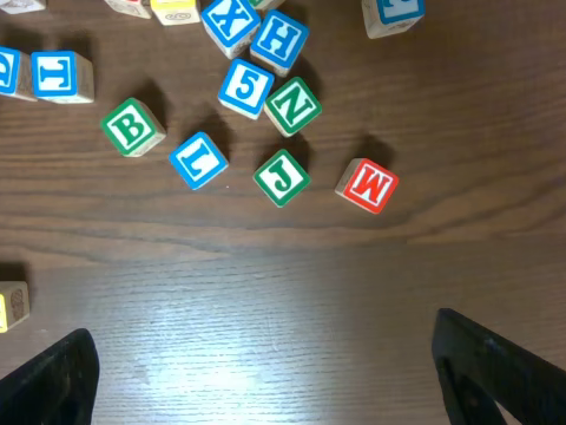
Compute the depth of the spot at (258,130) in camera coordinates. 29.2 centimetres.
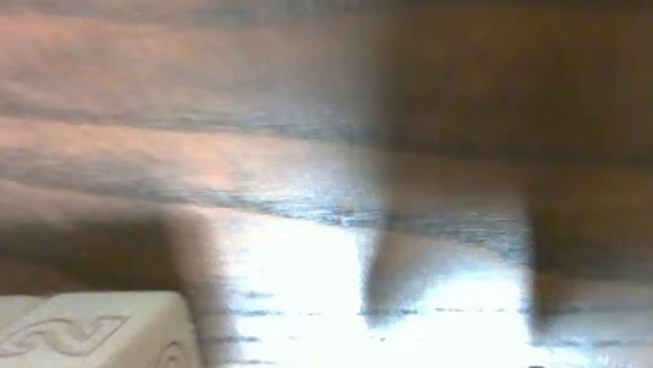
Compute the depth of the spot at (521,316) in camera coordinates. 10.1 centimetres.
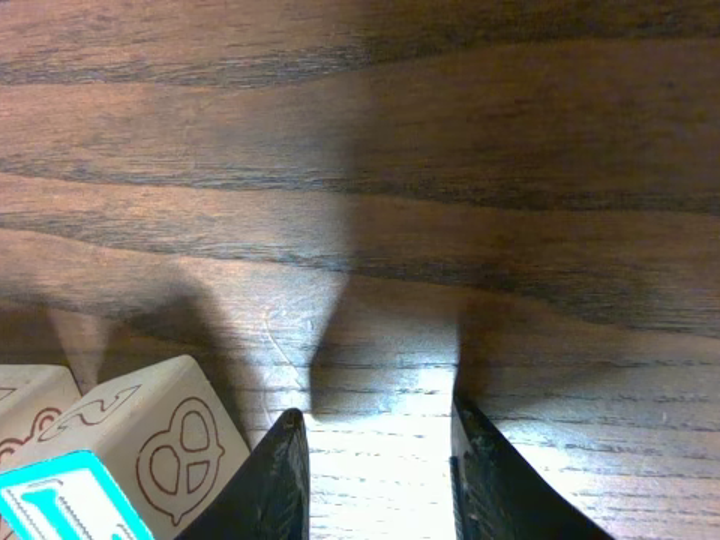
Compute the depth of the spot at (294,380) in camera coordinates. 10.2 centimetres.
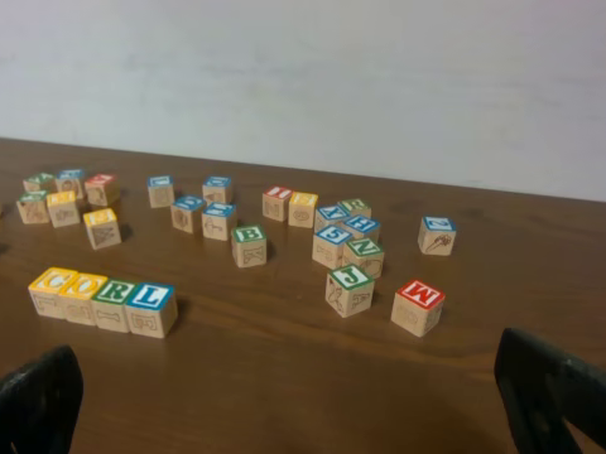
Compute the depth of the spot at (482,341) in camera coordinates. 34.4 centimetres.
